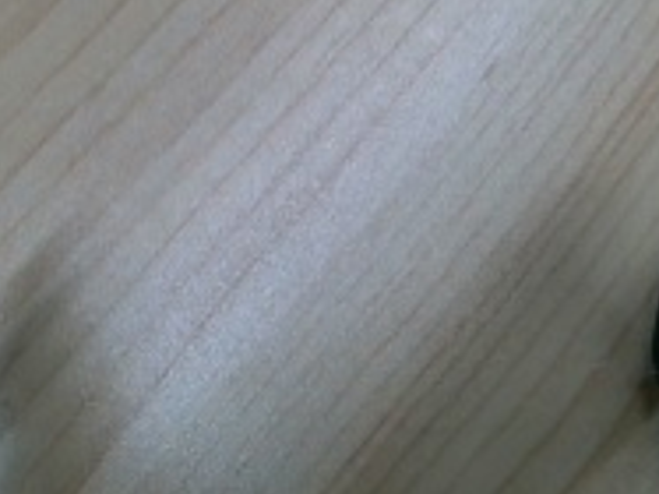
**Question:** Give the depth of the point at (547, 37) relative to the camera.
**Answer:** 11.9 centimetres

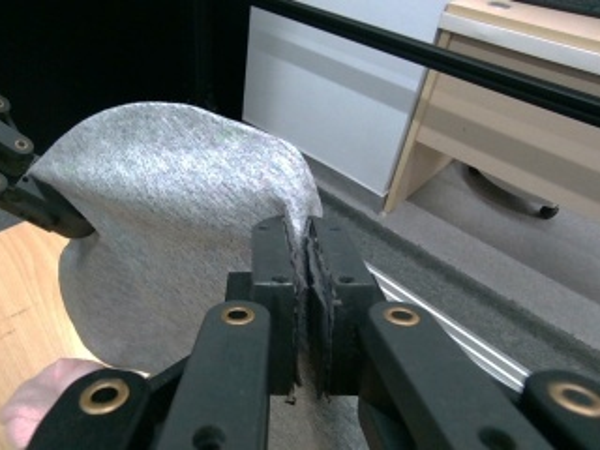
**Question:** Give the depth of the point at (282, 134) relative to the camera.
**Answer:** 173.0 centimetres

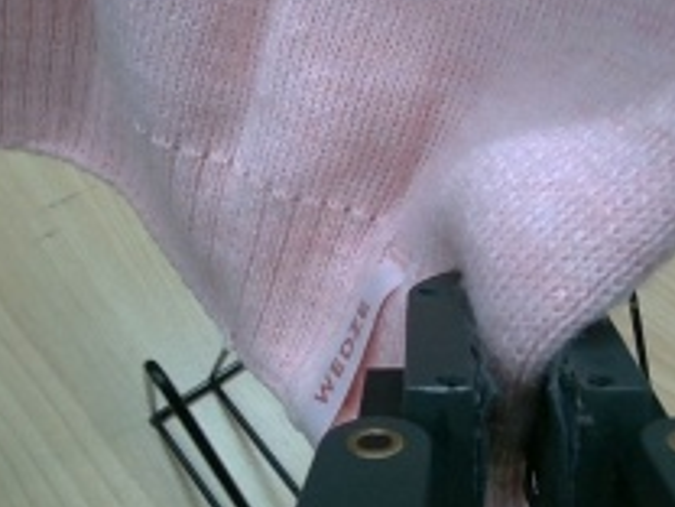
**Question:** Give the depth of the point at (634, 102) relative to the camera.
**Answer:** 8.7 centimetres

